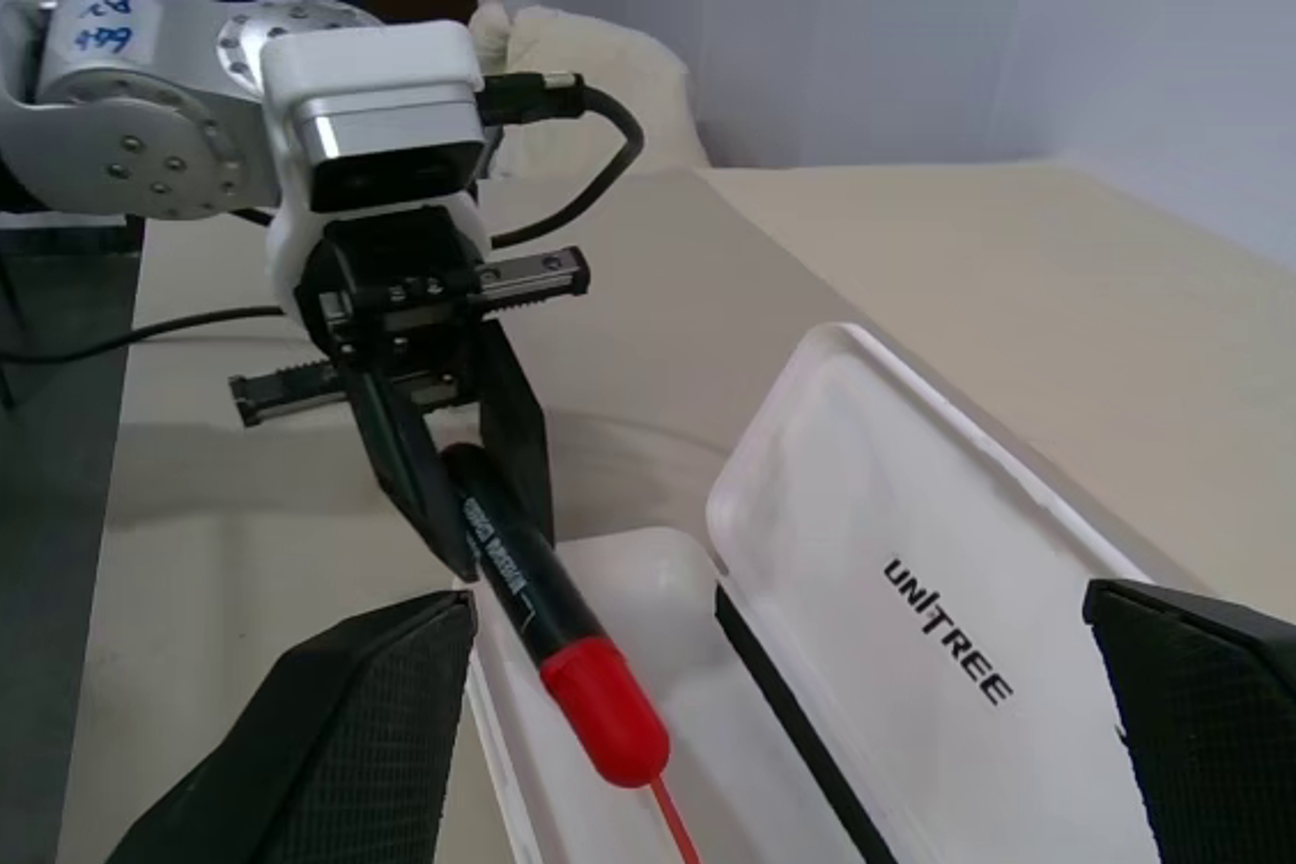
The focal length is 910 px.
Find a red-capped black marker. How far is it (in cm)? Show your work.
Position in the image: (589, 679)
Edges: (520, 633), (579, 597)
Size in the image = √((579 - 520)² + (633 - 597)²) = 69 px
Physical size ≈ 1.6 cm
Depth = focal length × physical size / size in the image = 910 × 1.6 / 69 = 21.1 cm
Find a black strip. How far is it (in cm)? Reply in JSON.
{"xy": [787, 711], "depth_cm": 27.9}
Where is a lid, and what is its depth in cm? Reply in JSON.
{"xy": [911, 575], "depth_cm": 24.9}
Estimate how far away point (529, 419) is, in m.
0.249
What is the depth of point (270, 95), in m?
0.196
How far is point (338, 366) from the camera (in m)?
0.244
